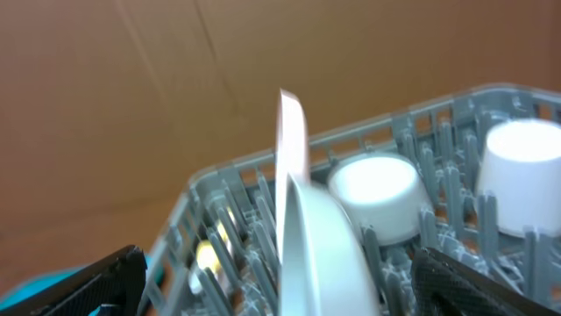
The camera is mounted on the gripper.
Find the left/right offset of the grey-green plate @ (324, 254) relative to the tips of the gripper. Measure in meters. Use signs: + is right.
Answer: 0.015
